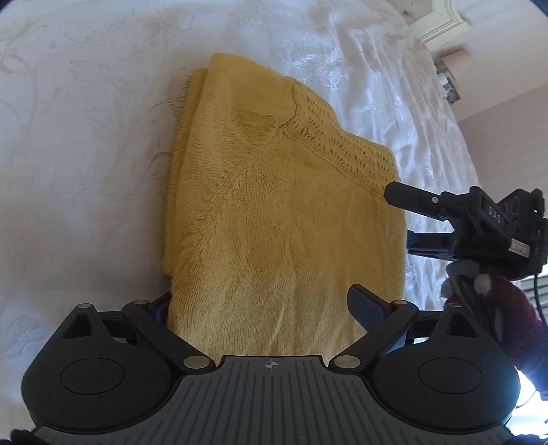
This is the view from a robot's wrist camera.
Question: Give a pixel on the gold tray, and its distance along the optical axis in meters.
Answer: Not found

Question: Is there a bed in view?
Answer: Yes

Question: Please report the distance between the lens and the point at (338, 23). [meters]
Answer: 0.378m

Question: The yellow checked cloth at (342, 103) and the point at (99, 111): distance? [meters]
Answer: Yellow checked cloth not found

